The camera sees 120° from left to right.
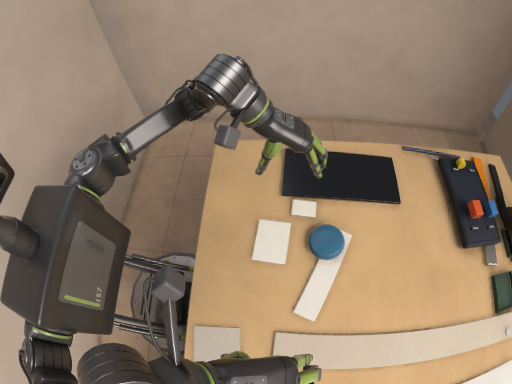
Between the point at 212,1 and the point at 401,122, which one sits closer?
the point at 212,1

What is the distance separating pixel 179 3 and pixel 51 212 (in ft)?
4.62

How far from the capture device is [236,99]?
34.6 centimetres

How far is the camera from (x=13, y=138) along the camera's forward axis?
2.190 feet

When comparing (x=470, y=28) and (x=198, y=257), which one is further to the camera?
(x=470, y=28)

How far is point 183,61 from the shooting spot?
151.1cm

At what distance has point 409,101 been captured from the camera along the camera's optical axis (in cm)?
162.6

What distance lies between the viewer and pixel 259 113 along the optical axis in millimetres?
358

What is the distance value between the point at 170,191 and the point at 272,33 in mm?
1264

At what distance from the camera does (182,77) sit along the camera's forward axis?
1634mm

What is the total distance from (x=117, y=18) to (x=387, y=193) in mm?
1824

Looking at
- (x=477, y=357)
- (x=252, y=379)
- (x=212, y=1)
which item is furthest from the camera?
(x=212, y=1)

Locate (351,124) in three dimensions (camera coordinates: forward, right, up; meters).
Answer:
(1.857, 0.783, 0.553)

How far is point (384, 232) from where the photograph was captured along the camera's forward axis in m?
0.64

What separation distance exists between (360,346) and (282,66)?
1.63m

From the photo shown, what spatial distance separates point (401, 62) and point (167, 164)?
6.208 feet

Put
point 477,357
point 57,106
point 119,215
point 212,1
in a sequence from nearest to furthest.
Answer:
point 477,357 → point 57,106 → point 212,1 → point 119,215

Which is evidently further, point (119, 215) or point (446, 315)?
point (119, 215)

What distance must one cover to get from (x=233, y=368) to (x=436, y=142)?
2.29m

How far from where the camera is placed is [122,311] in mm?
1246

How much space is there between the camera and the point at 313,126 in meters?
1.87

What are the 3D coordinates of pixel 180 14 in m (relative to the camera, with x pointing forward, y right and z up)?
(1.195, -0.468, 1.101)

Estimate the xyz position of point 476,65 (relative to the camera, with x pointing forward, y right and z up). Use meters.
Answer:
(1.159, 1.696, 0.973)
